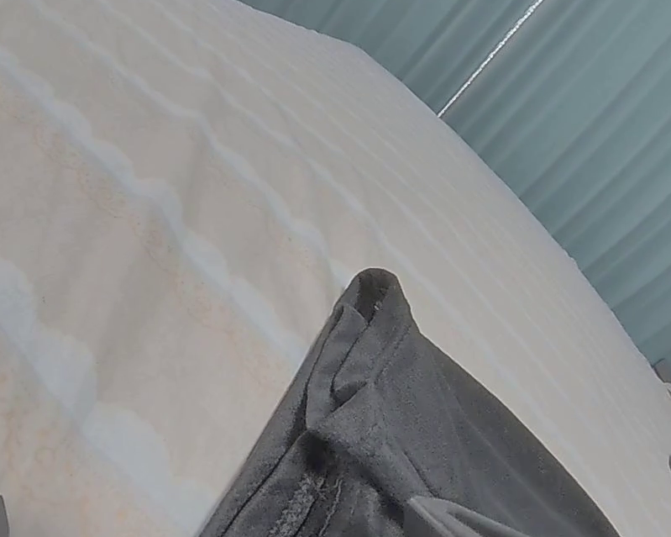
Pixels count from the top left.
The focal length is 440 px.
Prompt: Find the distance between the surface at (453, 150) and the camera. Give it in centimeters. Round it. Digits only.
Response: 91

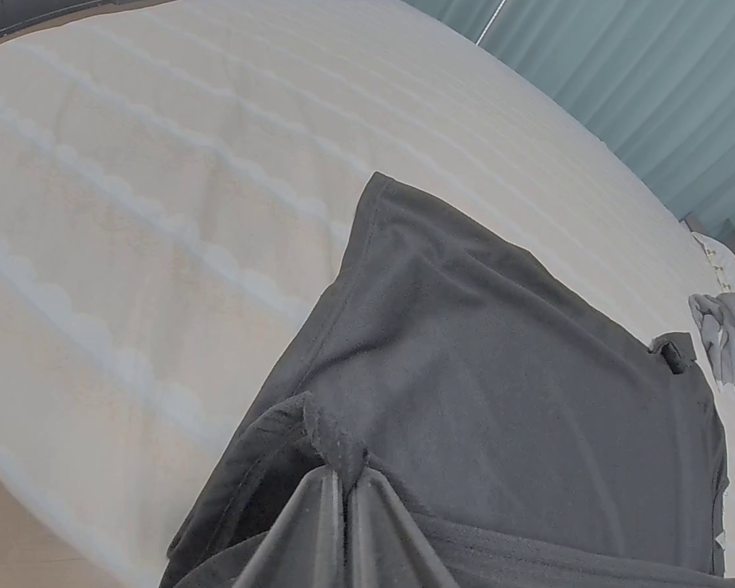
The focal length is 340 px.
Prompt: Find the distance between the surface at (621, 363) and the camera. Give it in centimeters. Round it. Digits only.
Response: 29

